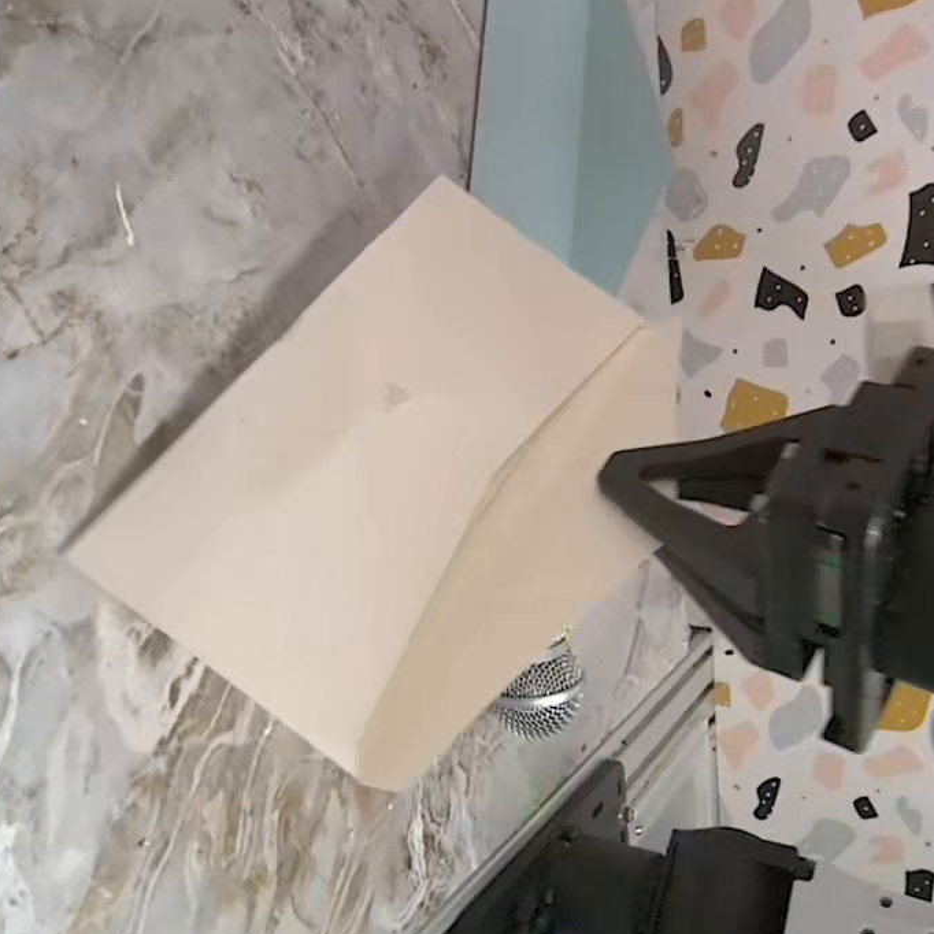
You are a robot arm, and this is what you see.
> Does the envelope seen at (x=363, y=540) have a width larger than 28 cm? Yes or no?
No.
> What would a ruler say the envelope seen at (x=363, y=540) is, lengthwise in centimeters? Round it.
20 cm.
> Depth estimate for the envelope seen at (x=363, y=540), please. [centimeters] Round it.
31 cm.
